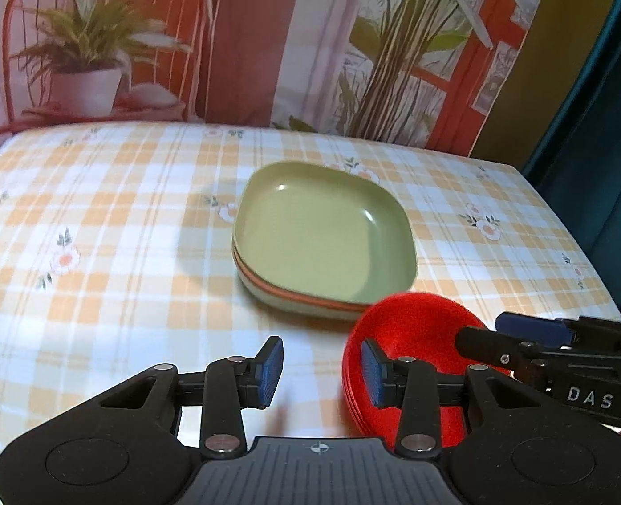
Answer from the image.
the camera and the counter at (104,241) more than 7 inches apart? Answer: Yes
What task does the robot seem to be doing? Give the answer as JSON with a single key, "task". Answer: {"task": "handling dishes on a table, perhaps picking up or placing the red bowl"}
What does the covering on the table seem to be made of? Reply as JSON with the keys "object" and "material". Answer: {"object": "table covering", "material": "fabric or fabric-like sheet"}
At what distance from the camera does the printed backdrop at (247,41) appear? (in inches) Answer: 15.4 inches
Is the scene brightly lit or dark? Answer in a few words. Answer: Brightly lit
